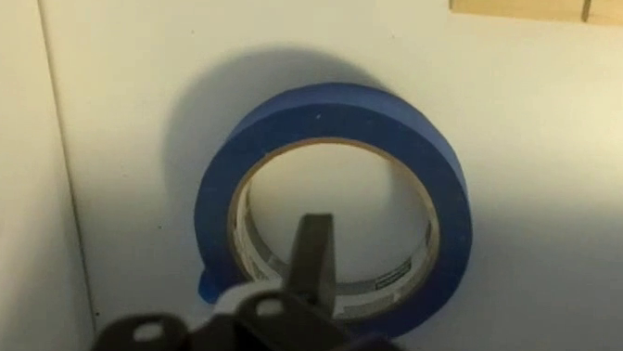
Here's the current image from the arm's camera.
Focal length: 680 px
**Question:** Please tell me the depth of the wooden clothespin at (x=549, y=6) as seen from the camera. Use mm.
**Answer:** 228

**Question:** Judging by depth only, is the point at (x=329, y=294) nearer to the viewer than the point at (x=186, y=48)?
**Answer:** Yes.

**Question:** How far does the point at (x=400, y=99) lie from the point of view of this shot, in mm?
**Answer:** 258

**Question:** Camera distance of the point at (x=590, y=157), in mm?
**Answer:** 260

**Question:** need distance the wooden clothespin at (x=549, y=6) to the point at (x=400, y=99)
Use mm.
**Answer:** 65

**Question:** What's the distance from my viewpoint to the point at (x=592, y=347), in mm?
**Answer:** 295

